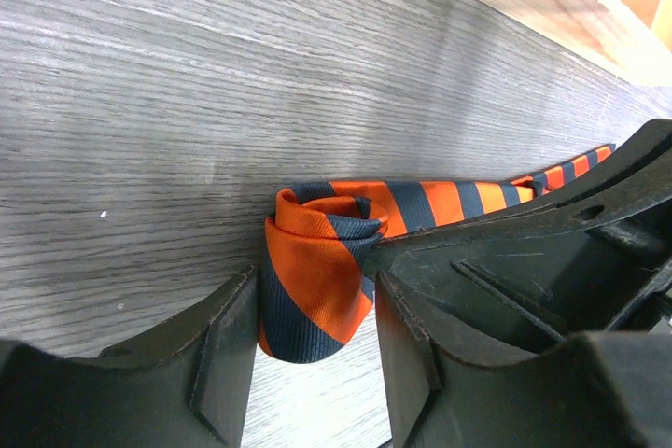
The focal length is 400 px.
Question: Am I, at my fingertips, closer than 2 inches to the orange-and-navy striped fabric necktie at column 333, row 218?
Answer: yep

